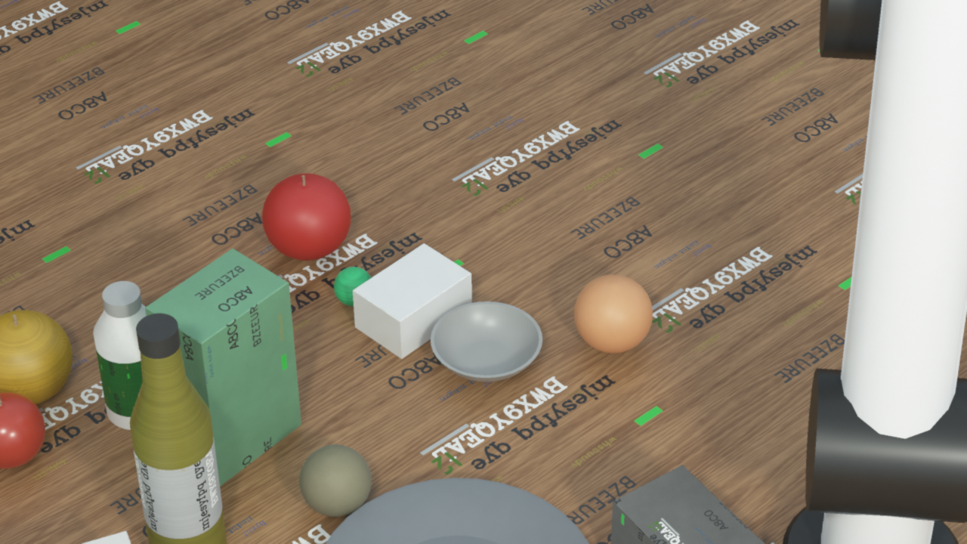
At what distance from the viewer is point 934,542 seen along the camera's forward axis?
1.693 metres

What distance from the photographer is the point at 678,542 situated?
64.71 inches

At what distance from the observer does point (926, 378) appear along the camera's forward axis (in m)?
1.535

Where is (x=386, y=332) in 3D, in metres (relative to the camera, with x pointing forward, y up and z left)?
(1.896, -0.051, 0.083)

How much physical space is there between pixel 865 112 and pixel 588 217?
0.314m

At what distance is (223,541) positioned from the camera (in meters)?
1.731

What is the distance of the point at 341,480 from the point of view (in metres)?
1.728

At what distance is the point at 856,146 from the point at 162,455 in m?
0.802

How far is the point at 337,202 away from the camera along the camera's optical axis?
196.5 cm

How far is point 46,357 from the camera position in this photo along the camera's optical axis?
5.975 feet

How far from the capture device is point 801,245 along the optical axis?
6.591 feet

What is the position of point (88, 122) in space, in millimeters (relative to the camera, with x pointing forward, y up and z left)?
(2157, 145, 382)

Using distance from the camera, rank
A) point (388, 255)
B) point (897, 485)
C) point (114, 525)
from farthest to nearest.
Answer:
point (388, 255) > point (114, 525) > point (897, 485)

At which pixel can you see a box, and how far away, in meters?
[238, 355], 1.730 meters

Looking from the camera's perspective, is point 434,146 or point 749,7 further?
point 749,7

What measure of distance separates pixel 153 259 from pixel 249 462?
10.91 inches

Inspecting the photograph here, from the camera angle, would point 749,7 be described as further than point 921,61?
Yes

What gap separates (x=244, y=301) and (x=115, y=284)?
0.128 meters
